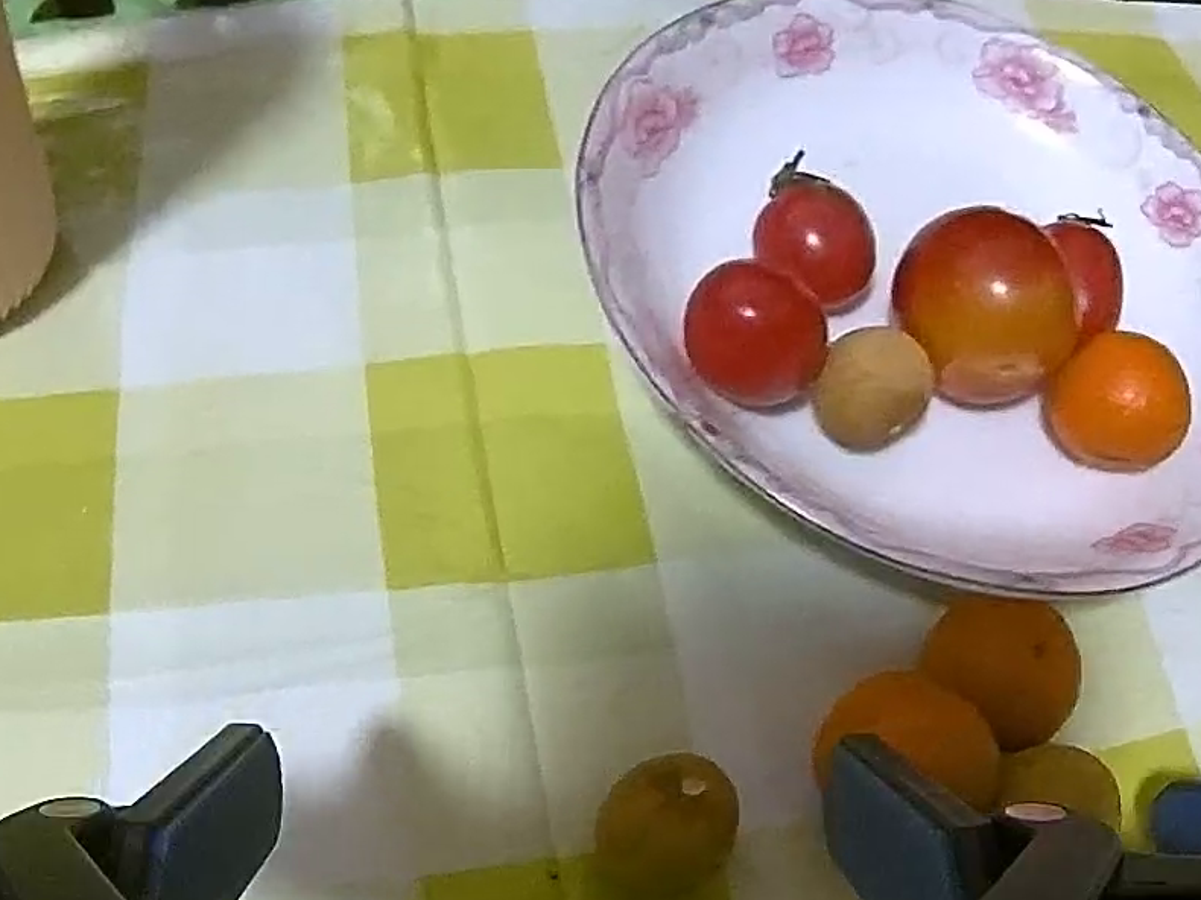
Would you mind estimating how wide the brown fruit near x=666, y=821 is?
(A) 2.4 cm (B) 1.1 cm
A
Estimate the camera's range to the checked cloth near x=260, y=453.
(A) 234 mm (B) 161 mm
A
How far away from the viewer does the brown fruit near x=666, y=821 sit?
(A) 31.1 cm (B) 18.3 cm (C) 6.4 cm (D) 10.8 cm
B
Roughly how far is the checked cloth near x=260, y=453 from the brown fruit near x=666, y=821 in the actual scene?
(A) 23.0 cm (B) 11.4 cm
B
